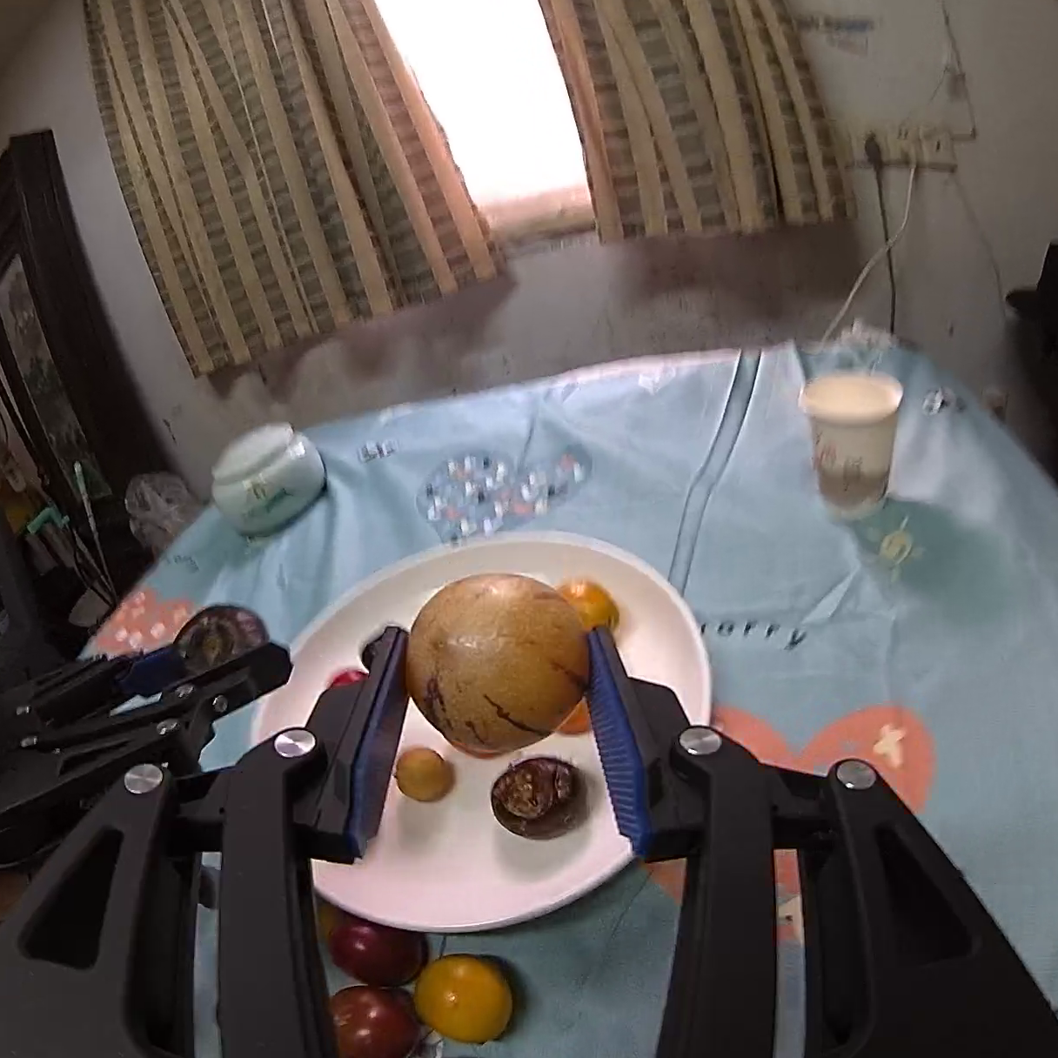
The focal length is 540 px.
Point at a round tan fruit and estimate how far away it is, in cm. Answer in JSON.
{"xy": [497, 665], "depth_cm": 9.9}
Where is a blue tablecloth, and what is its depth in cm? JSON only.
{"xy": [943, 599], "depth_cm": 22.1}
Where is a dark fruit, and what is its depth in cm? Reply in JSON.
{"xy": [536, 797], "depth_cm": 20.9}
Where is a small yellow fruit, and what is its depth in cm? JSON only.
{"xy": [423, 775], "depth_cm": 23.6}
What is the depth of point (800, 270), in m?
0.836
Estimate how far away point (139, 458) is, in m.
1.442
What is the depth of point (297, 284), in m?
0.996
